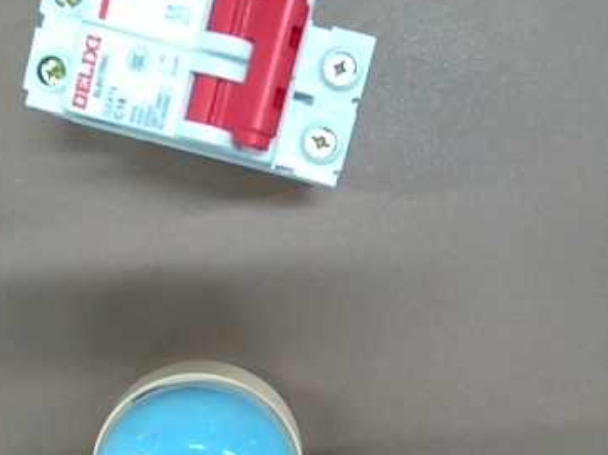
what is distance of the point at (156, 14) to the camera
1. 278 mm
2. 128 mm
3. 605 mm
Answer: 2. 128 mm
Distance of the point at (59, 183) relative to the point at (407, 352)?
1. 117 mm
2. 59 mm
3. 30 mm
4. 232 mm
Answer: 1. 117 mm
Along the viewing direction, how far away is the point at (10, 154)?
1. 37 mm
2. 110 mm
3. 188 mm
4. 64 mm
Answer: 3. 188 mm
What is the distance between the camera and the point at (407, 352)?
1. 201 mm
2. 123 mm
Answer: 1. 201 mm
